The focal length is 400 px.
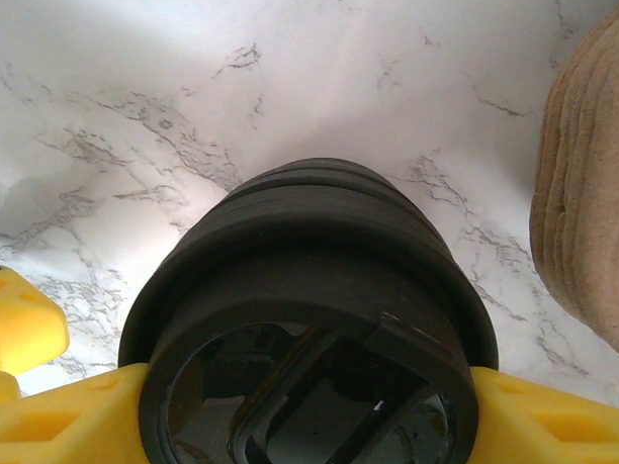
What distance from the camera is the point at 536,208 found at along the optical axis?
12.1 centimetres

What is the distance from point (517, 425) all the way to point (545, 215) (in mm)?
73

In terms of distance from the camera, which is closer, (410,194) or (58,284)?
(410,194)

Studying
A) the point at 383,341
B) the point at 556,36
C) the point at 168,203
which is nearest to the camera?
the point at 383,341

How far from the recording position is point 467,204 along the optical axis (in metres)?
0.167

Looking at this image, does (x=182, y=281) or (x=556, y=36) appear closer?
(x=182, y=281)

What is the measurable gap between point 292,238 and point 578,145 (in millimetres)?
75

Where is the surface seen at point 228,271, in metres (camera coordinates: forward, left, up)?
(0.083, 0.017, -0.008)

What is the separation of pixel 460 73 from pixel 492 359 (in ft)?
0.365

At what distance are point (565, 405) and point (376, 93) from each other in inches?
4.95

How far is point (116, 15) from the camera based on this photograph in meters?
0.162

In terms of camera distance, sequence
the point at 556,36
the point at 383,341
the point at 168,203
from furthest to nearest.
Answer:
the point at 168,203, the point at 556,36, the point at 383,341

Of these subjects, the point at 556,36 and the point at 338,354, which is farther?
the point at 556,36

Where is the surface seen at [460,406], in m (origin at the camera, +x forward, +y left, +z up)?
(0.077, -0.030, -0.034)

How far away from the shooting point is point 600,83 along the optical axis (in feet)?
0.308

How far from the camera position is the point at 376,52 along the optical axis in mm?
157

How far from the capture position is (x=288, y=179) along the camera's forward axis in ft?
0.371

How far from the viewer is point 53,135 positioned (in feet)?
0.581

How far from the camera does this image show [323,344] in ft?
0.249

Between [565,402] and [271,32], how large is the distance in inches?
6.04

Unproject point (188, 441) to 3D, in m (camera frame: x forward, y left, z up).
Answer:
(0.086, 0.026, -0.046)

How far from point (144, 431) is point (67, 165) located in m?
0.143

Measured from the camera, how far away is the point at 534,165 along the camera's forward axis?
161 mm
